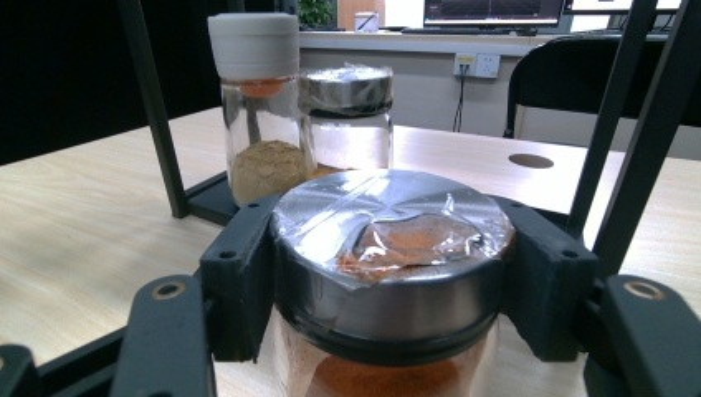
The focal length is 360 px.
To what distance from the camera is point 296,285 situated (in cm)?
7.3

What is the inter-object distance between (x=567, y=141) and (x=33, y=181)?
1.59 m

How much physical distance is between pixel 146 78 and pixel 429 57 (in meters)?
1.48

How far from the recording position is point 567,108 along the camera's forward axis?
91.1 cm

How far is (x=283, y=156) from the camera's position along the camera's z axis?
10.98 inches

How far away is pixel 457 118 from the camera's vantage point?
5.272 feet

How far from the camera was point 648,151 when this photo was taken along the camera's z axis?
14.9 centimetres

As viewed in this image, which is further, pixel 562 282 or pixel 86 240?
pixel 86 240

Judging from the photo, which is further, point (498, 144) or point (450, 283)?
point (498, 144)

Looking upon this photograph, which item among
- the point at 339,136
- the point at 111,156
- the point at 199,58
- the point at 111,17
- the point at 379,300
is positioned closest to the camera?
the point at 379,300

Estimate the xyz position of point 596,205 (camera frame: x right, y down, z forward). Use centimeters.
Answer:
(25.3, 0.7, 36.8)

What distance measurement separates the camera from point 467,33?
161.3 cm

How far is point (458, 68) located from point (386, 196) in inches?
62.97

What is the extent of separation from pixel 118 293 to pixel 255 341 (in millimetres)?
231

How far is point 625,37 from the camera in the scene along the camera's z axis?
22.8 cm

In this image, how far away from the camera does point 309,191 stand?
0.330 ft

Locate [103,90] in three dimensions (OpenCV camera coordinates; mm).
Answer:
(-785, -347, 1142)
